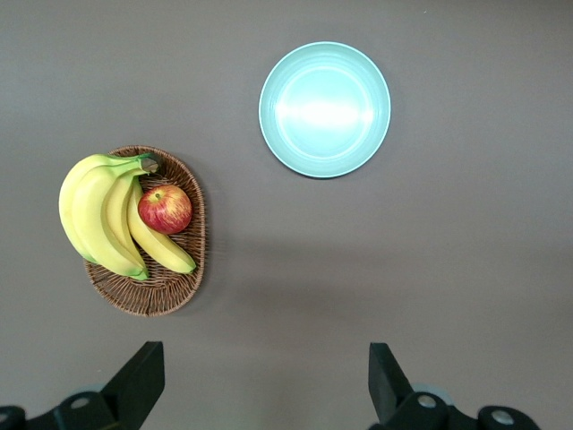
left/right + up/down from the gripper's centerline to the red-yellow apple near (164, 208)
A rough figure will do. Answer: Left 17 cm, up 5 cm
How far ahead, along the approach direction, is the red-yellow apple near (164, 208) from the gripper fingers? A rough figure will do. Answer: 35 cm
